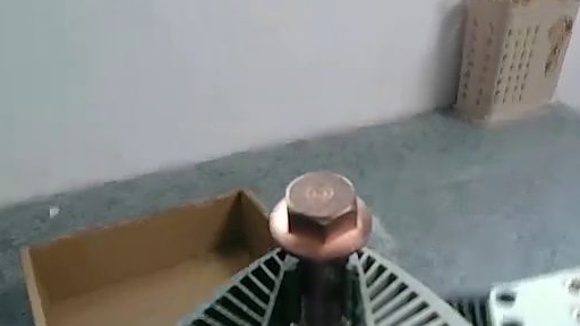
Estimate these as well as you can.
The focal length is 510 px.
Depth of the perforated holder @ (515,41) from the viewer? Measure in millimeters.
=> 616 millimeters.
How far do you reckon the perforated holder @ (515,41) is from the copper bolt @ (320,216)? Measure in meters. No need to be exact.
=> 0.59 meters.
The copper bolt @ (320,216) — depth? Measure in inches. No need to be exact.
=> 4 inches.
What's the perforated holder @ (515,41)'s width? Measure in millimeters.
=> 137 millimeters.
